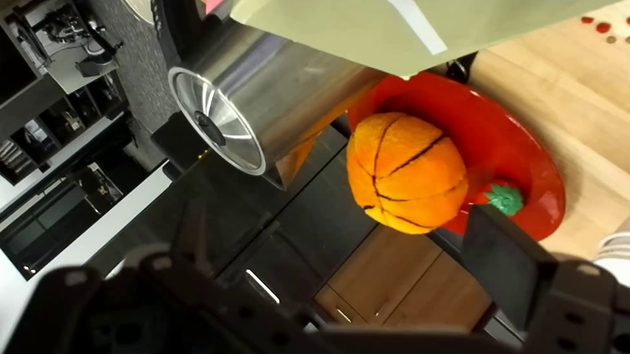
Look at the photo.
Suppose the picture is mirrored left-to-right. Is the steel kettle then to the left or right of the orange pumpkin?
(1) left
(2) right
(2) right
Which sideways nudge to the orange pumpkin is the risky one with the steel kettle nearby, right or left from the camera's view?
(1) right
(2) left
(2) left
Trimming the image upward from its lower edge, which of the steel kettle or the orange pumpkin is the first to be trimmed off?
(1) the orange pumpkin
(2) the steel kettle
(1) the orange pumpkin
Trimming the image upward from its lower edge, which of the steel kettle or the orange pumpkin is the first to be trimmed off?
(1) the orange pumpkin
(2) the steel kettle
(1) the orange pumpkin
